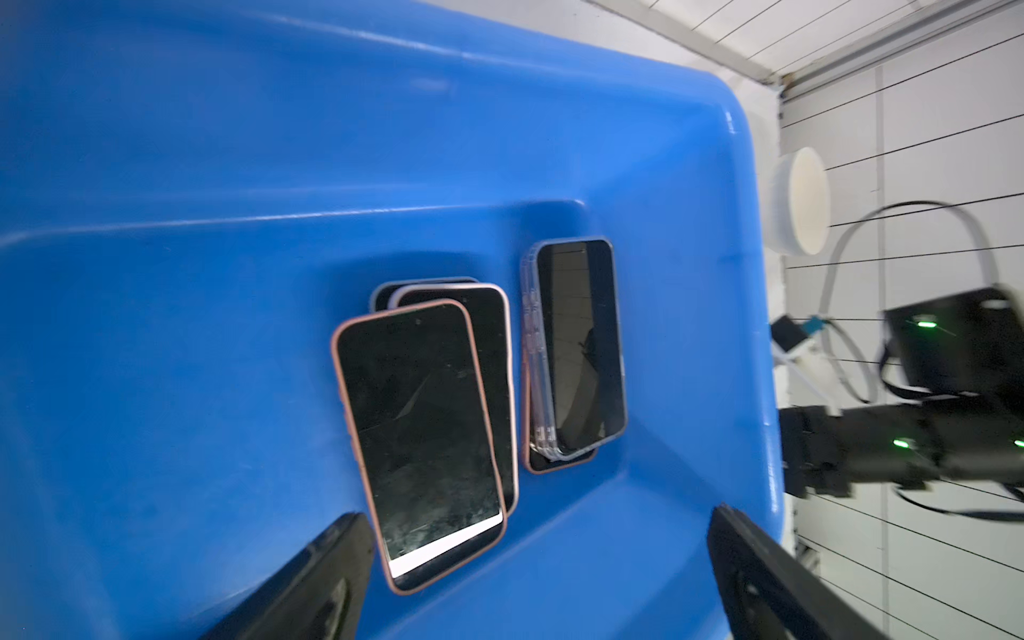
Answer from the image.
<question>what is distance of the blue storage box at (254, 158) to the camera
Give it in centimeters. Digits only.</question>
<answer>14.2</answer>
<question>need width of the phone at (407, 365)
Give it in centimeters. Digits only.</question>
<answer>7.7</answer>
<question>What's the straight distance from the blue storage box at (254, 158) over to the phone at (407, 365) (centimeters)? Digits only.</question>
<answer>10.9</answer>
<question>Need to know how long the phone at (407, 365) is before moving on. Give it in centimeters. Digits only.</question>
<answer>15.0</answer>
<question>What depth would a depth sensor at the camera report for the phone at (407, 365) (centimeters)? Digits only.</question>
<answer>19.7</answer>
